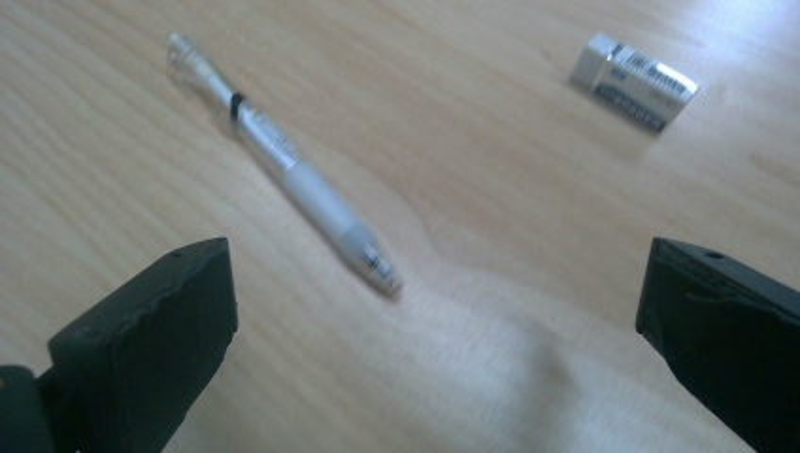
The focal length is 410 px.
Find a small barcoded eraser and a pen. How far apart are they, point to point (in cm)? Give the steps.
Small barcoded eraser: at (629, 80), depth ≈ 15.8 cm
Pen: at (348, 234), depth ≈ 12.9 cm
Difference across the image ≈ 12.1 cm
Depth difference = 15.8 - 12.9 = 2.9 cm
Total distance = sqrt(difference across the image^2 + depth difference^2) = sqrt(12.1^2 + 2.9^2) = 12.4 cm
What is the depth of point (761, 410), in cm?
6.3
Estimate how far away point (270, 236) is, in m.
0.14
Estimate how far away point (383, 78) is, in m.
0.17
